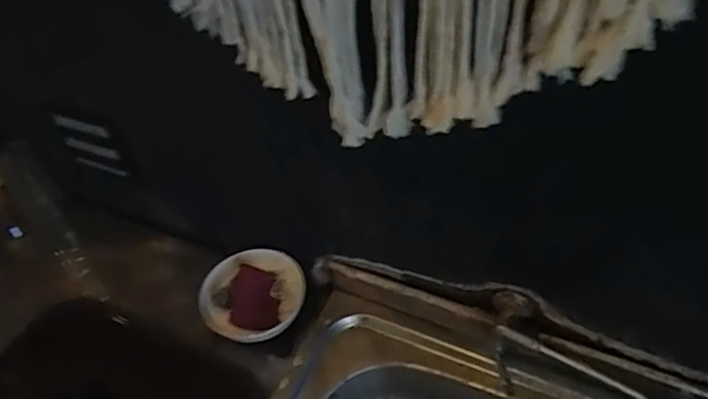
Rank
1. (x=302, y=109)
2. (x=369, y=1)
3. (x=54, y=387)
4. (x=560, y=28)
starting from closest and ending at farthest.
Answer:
(x=560, y=28)
(x=369, y=1)
(x=54, y=387)
(x=302, y=109)

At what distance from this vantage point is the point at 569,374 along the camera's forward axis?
726 mm

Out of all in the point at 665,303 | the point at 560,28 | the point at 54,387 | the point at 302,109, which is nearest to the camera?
the point at 560,28

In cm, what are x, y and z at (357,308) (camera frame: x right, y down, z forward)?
(0.5, 16.1, 83.8)

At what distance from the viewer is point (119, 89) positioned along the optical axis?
0.825m

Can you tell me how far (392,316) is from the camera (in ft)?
2.718

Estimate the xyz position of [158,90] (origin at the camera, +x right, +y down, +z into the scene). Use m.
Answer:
(-0.291, -0.162, 0.846)

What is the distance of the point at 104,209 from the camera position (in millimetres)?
1017

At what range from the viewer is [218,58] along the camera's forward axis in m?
0.809

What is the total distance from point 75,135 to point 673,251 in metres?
0.814

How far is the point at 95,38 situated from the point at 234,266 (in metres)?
0.362

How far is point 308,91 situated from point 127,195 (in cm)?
57.2

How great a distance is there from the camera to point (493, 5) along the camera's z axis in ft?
1.263

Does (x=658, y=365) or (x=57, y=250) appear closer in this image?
(x=658, y=365)

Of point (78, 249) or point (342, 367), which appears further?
point (78, 249)

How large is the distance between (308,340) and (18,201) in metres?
0.538

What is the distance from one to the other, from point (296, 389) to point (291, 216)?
460 mm

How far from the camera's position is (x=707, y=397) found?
647 mm

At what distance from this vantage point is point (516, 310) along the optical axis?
69.4 centimetres

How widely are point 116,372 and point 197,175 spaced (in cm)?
37.3

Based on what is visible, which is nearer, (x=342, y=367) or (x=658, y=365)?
(x=658, y=365)

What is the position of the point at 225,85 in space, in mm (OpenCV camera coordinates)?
(-196, -175, 871)

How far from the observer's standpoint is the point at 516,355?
29.27 inches
